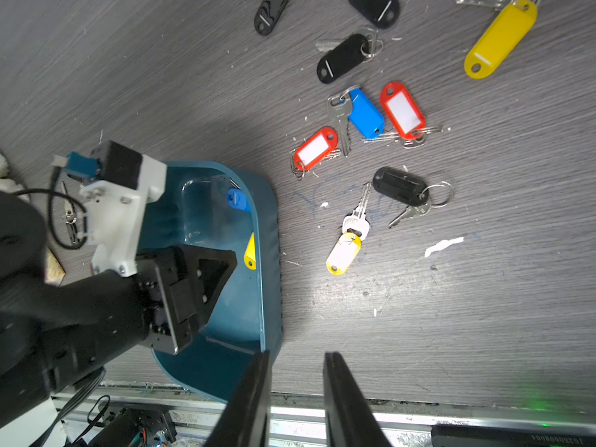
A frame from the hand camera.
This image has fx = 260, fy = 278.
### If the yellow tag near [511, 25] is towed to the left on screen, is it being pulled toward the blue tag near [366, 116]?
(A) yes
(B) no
A

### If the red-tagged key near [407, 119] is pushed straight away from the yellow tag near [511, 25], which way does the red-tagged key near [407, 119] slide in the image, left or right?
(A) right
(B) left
B

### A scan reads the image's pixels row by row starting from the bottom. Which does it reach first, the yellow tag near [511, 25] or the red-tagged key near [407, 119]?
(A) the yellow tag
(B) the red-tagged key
B

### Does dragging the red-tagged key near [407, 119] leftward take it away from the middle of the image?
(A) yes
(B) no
B

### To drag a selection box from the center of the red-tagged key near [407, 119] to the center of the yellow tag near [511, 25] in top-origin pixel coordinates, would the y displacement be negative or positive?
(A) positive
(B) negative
B

